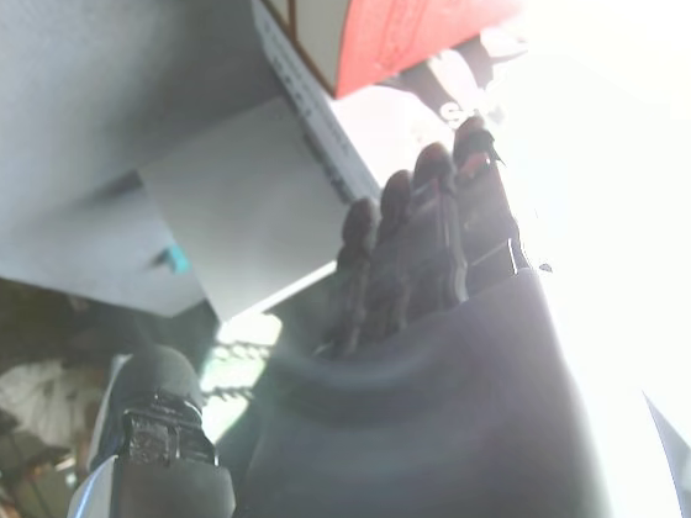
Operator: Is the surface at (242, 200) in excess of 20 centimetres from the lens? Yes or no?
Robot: Yes
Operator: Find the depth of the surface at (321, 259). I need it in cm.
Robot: 31.5 centimetres
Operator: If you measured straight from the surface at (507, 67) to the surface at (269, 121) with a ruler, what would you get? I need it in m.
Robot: 0.187 metres
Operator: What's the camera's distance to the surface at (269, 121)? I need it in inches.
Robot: 13.6 inches
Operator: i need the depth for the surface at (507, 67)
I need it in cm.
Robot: 26.2 centimetres
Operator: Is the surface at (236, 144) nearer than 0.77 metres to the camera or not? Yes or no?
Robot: Yes
